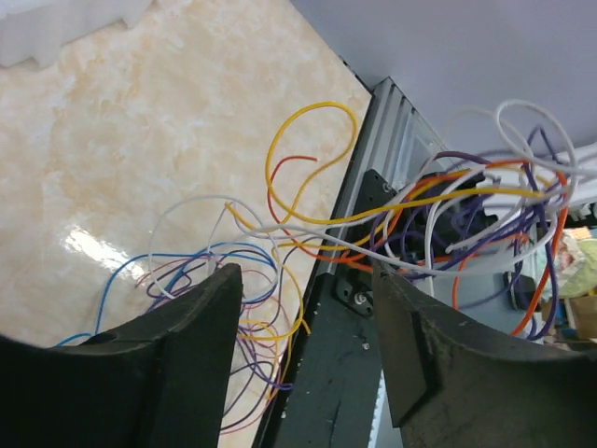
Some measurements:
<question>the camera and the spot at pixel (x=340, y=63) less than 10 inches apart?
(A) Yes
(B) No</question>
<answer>B</answer>
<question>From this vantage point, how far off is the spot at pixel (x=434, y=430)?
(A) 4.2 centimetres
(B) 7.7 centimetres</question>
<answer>B</answer>
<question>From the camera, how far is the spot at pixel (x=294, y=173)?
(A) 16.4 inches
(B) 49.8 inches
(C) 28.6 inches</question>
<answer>A</answer>
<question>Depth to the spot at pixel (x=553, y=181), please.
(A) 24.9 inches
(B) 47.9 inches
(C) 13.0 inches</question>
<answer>C</answer>
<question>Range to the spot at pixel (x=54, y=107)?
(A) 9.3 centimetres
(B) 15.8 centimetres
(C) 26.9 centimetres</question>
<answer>C</answer>
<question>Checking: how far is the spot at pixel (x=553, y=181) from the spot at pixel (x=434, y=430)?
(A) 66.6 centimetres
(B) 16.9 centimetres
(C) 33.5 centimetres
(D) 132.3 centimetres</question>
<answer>C</answer>
